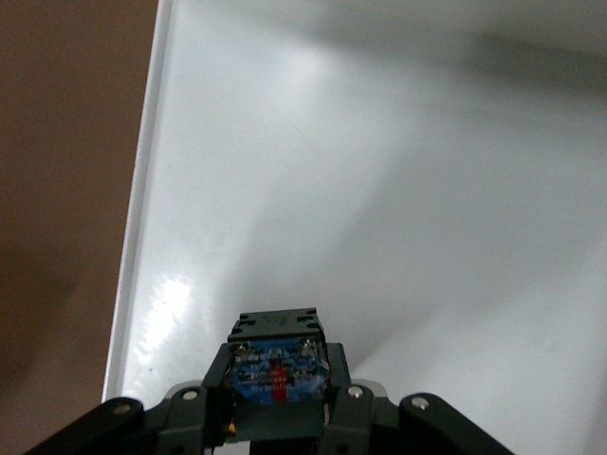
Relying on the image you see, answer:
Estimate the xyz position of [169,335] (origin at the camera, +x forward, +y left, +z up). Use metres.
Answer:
(0.210, 0.078, -0.061)

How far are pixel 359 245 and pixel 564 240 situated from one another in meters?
0.113

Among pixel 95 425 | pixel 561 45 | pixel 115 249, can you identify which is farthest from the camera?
pixel 115 249

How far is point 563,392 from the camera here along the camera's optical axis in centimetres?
20.9

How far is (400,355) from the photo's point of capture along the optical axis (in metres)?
0.208

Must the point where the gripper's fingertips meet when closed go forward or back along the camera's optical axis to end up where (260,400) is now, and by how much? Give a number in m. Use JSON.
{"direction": "back", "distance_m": 0.037}

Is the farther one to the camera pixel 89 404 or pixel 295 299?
pixel 89 404

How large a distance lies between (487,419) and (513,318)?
62mm

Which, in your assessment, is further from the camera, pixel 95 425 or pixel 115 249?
pixel 115 249

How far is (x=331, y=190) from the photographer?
0.200 m

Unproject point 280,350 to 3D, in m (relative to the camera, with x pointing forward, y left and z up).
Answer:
(0.129, 0.009, -0.043)

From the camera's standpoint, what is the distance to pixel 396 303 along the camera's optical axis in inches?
8.09

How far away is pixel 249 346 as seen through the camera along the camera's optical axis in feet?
0.430

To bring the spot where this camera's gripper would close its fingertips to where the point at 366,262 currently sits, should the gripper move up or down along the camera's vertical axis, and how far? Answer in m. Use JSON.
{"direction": "up", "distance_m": 0.041}

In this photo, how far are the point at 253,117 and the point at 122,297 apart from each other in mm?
125

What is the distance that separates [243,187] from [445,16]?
141mm

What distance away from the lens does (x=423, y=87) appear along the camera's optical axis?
19.5cm

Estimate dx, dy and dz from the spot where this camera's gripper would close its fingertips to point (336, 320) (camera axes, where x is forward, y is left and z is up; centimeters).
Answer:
(4.2, -2.8, 0.8)

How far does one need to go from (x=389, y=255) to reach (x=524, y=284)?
0.077 m

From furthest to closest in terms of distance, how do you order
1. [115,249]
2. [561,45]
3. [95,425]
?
[115,249] → [561,45] → [95,425]

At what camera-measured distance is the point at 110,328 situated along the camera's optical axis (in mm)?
229

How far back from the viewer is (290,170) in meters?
0.200

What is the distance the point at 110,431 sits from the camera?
0.323ft

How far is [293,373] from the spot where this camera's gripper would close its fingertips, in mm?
39

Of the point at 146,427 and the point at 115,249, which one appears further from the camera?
the point at 115,249

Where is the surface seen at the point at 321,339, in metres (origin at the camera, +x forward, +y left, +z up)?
(0.134, -0.006, -0.041)

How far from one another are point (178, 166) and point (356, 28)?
0.121 metres
